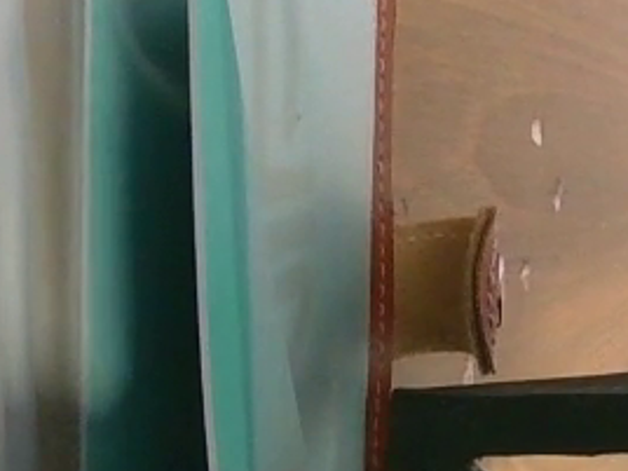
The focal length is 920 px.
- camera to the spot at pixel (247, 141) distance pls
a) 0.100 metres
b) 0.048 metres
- a) 0.100 metres
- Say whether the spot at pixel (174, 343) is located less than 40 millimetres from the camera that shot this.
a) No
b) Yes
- a) No
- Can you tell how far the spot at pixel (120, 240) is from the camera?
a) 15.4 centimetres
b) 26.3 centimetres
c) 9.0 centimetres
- c) 9.0 centimetres
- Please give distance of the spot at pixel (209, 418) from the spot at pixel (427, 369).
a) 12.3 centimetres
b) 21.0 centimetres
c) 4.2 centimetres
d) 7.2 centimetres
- d) 7.2 centimetres
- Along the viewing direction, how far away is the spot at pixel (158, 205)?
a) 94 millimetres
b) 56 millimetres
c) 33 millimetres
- a) 94 millimetres
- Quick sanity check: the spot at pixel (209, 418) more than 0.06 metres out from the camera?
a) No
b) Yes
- b) Yes
